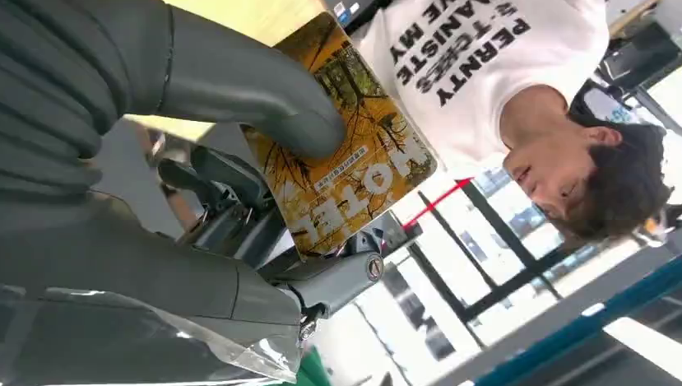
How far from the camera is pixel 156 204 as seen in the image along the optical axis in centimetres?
115.0

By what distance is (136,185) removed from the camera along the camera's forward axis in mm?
1132

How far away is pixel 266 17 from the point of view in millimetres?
517

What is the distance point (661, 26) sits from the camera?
228.8 cm

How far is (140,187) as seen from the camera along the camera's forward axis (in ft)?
3.745
